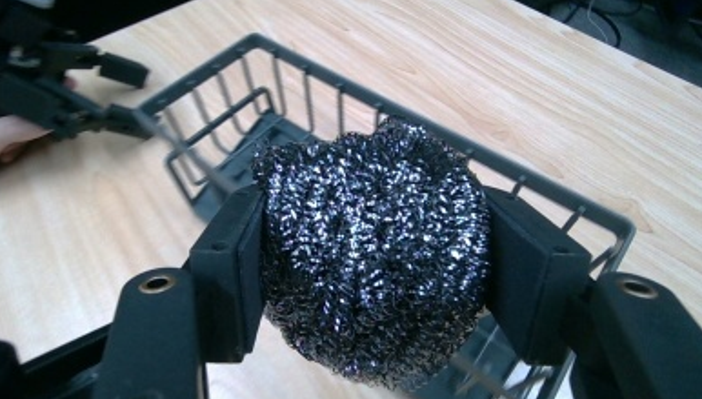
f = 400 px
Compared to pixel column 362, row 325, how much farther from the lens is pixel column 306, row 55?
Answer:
318 millimetres.
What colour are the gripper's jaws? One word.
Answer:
Black
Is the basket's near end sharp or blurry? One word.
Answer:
Blurry
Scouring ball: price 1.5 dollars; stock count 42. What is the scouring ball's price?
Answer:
The scouring ball's price is 1.5 dollars.
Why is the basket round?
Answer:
The basket isn't round; it's rectangular.
